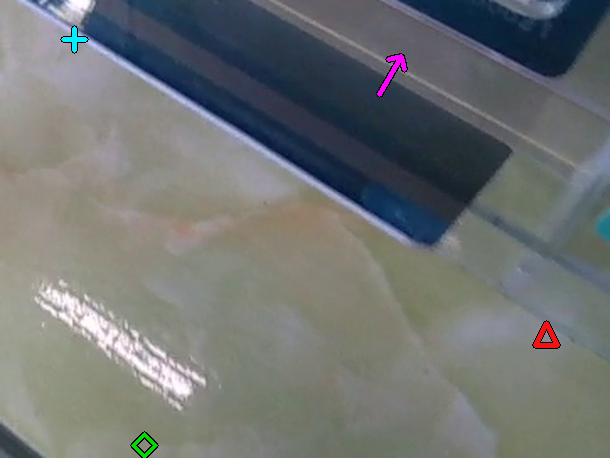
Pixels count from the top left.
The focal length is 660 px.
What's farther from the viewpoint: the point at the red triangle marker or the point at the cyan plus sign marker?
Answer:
the point at the cyan plus sign marker
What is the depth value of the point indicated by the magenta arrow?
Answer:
0.120 meters
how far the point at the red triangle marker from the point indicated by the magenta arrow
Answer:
0.054 meters
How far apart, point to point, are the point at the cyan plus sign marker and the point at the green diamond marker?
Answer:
0.085 meters
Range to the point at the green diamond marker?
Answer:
0.125 meters
